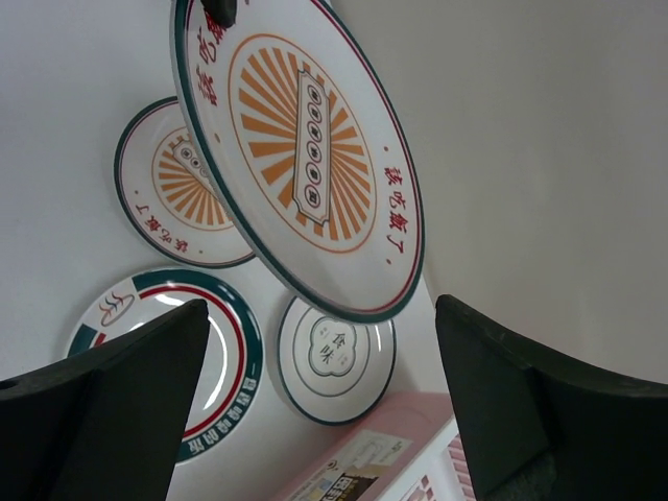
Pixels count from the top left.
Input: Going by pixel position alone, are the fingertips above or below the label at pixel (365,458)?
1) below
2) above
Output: 2) above
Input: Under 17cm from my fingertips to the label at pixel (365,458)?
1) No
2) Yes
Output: 1) No
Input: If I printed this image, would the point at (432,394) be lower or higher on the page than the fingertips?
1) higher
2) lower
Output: 2) lower
